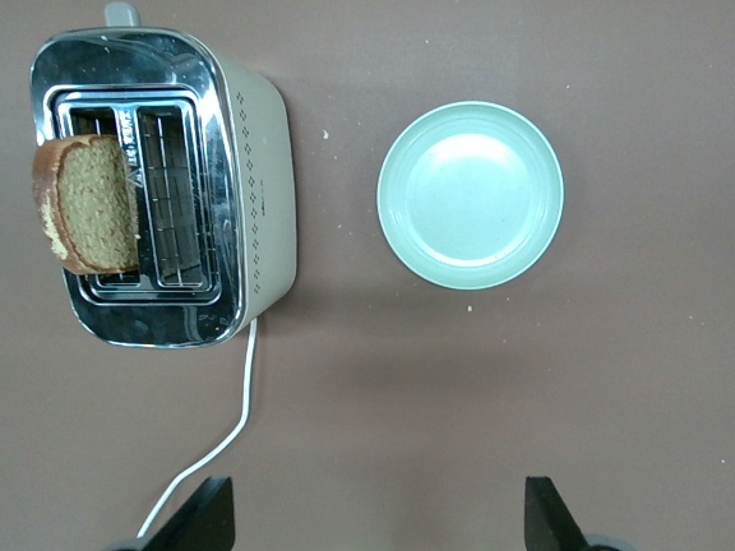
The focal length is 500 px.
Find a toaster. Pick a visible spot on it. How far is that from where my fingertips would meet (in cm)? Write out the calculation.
Where the fingertips would meet: pixel (381, 487), depth ≈ 16.4 cm
Toaster: pixel (249, 179), depth ≈ 40.6 cm
Ahead = object depth - fingertip depth = 40.6 - 16.4 = 24.2 cm
Right of the fingertips ≈ -12.4 cm
Down from the fingertips ≈ -16.2 cm
Total distance = √(ahead² + right² + down²) = √(24.2² + (-12.4)² + (-16.2)²) = 31.7 cm
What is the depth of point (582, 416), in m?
0.61
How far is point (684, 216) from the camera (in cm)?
54.5
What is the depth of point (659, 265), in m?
0.56
